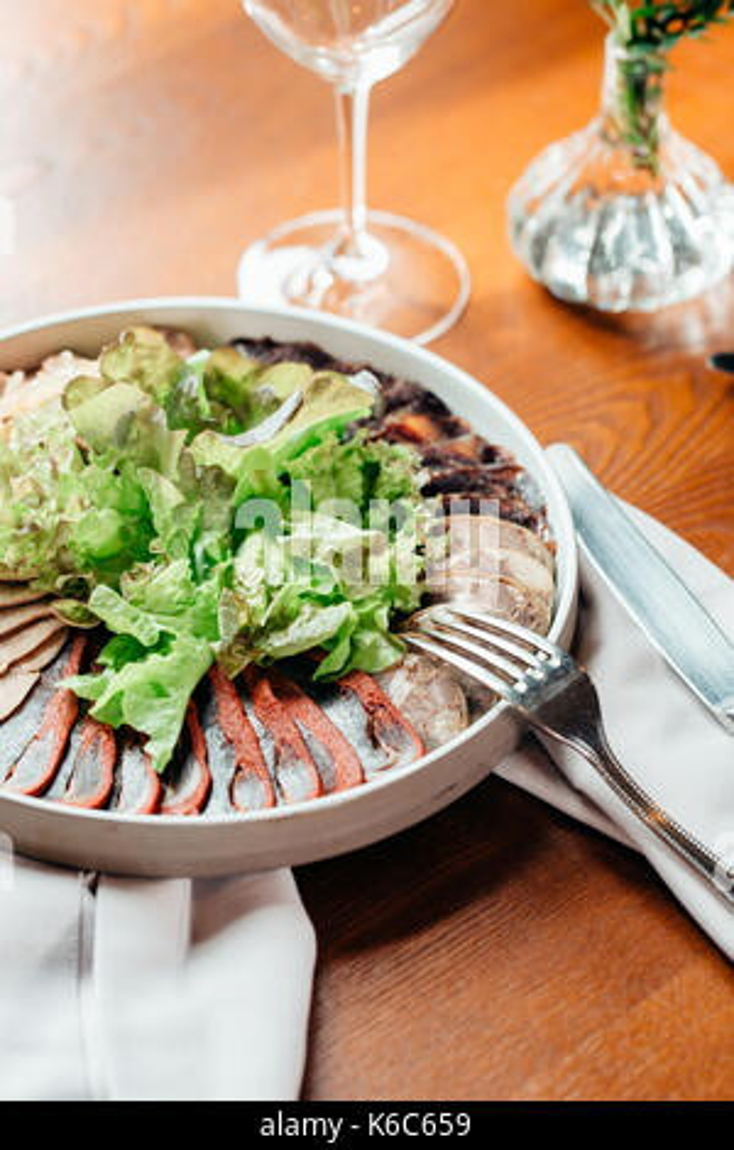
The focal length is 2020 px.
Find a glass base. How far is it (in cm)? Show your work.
Position in the image: (363, 282)
Edge pixels: (240, 260), (468, 287)
Size in the image = √((468 - 240)² + (287 - 260)²) = 230 px
Actual size ≈ 9.3 cm
Depth = focal length × actual size / size in the image = 2020 × 9.3 / 230 = 81.7 cm
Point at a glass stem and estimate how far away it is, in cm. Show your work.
Position in the image: (353, 160)
Edge pixels: (351, 89), (358, 280)
Size in the image = √((358 - 351)² + (280 - 89)²) = 191 px
Actual size ≈ 7.7 cm
Depth = focal length × actual size / size in the image = 2020 × 7.7 / 191 = 81.4 cm
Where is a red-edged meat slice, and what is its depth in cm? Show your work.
Position in the image: (240, 749)
Edge pixels: (216, 669), (258, 808)
Size in the image = √((258 - 216)² + (808 - 669)²) = 145 px
Actual size ≈ 4.2 cm
Depth = focal length × actual size / size in the image = 2020 × 4.2 / 145 = 58.5 cm
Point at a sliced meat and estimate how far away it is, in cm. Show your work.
Position in the image: (285, 742)
Edge pixels: (250, 666), (309, 798)
Size in the image = √((309 - 250)² + (798 - 666)²) = 145 px
Actual size ≈ 4.2 cm
Depth = focal length × actual size / size in the image = 2020 × 4.2 / 145 = 58.5 cm
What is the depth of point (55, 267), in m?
0.824
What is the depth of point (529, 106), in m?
0.905
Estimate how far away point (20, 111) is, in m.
0.911
